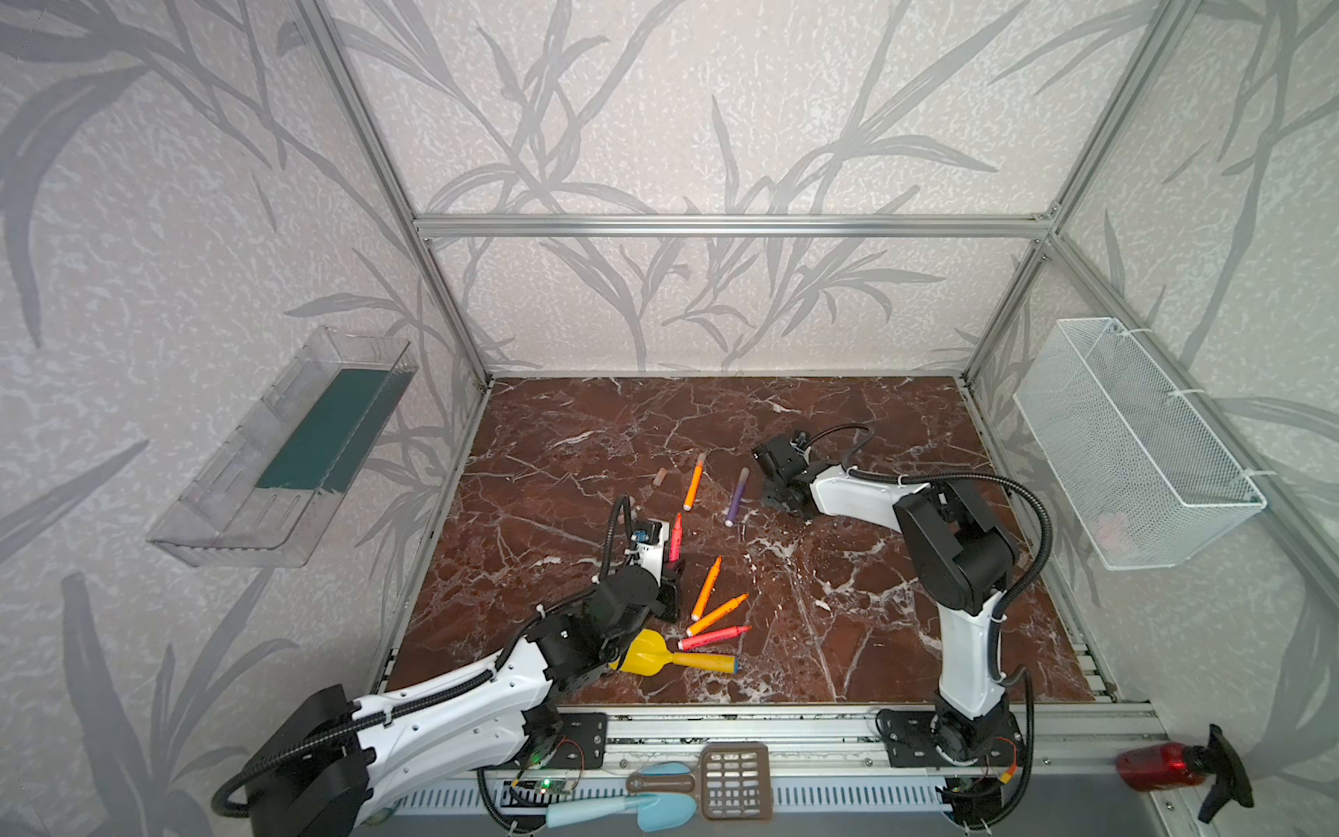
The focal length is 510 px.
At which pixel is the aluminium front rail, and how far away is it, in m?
(1114, 763), 0.739 m
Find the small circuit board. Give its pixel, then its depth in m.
(551, 784), 0.718 m
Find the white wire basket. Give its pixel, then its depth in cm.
(1133, 496), 78.5 cm
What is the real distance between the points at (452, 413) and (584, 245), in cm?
48.5
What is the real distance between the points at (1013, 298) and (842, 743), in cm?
91.8
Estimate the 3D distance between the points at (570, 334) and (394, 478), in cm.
47.3
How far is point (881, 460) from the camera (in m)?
1.08
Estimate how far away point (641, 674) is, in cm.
81.2
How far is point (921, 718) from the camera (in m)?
0.77
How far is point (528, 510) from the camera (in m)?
1.01
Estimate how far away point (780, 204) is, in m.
0.96
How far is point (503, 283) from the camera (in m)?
1.08
